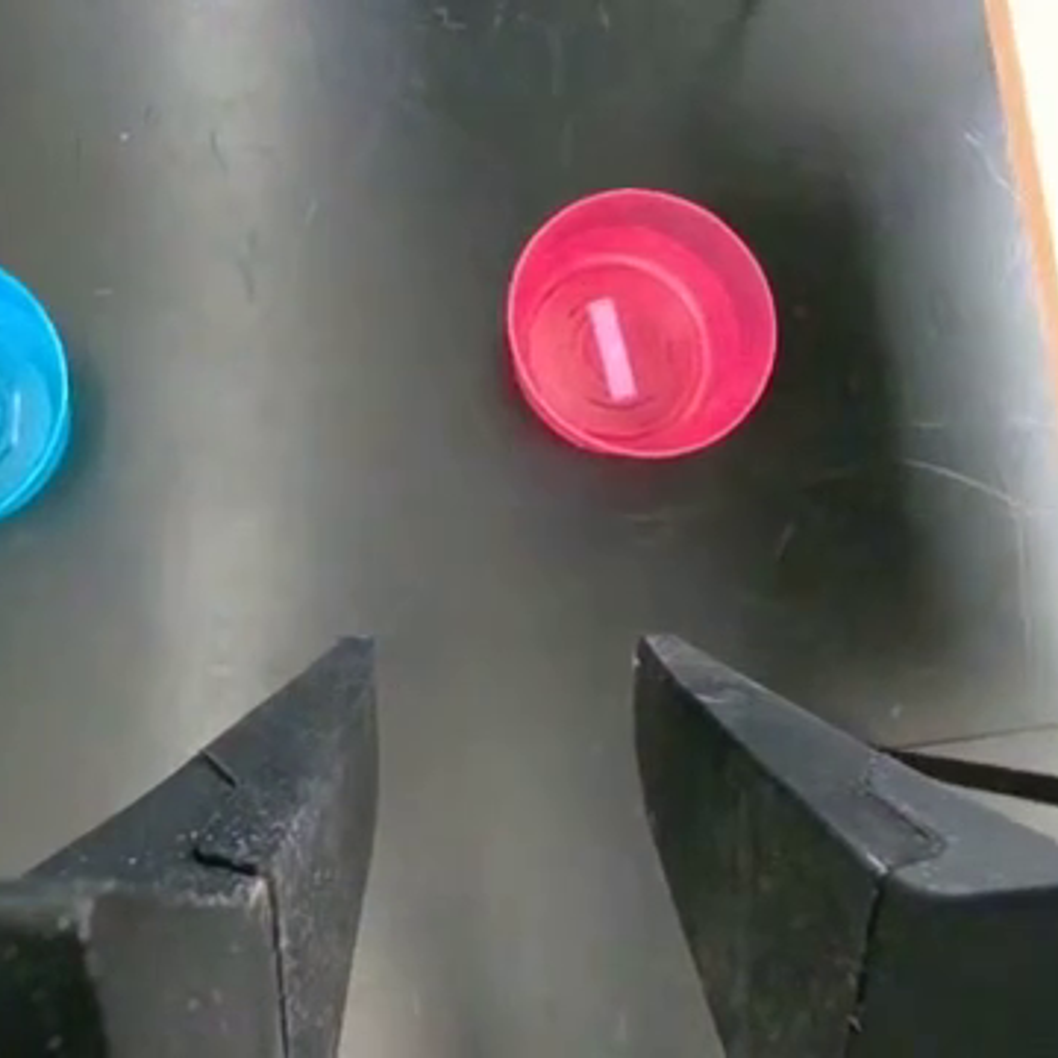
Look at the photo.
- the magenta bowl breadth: 11.6 cm
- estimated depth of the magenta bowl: 45.2 cm
